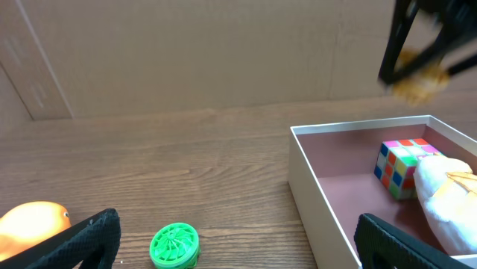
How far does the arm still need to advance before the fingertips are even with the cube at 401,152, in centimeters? 19.7 cm from the fingertips.
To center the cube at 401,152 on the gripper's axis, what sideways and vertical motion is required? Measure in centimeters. It's 20.9 cm to the right and 8.4 cm down in the gripper's frame.
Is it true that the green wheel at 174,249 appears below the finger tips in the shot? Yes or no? Yes.
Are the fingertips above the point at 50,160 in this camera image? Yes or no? No.
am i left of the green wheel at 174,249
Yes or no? No
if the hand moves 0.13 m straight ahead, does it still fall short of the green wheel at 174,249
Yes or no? No
